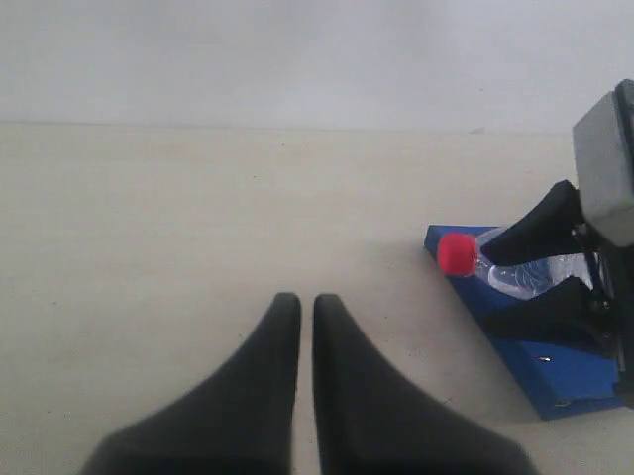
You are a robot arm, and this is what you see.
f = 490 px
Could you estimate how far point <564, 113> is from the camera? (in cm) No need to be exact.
79 centimetres
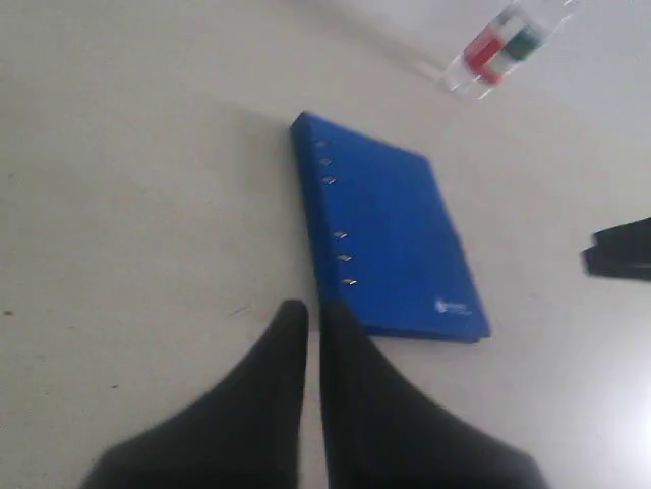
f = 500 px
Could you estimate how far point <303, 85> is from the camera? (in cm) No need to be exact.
53 centimetres
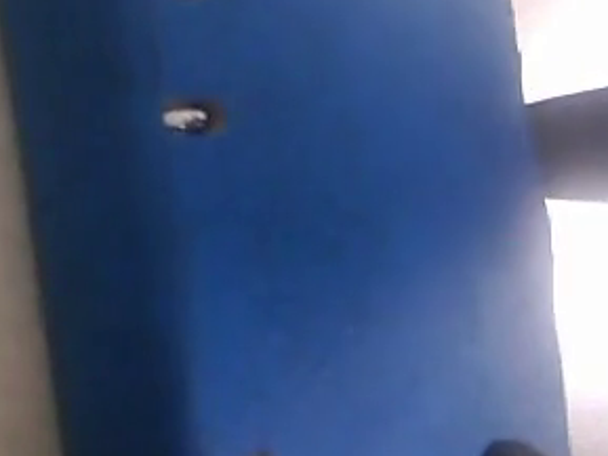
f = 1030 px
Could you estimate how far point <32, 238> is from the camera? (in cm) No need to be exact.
15 centimetres
